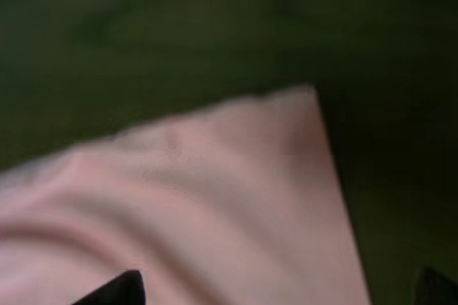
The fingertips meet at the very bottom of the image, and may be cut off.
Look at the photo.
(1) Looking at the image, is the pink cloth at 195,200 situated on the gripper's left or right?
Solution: left
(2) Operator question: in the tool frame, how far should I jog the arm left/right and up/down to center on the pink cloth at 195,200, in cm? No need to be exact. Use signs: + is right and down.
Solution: (-5, 3)
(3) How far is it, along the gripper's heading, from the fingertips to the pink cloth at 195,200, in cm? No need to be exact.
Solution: 10
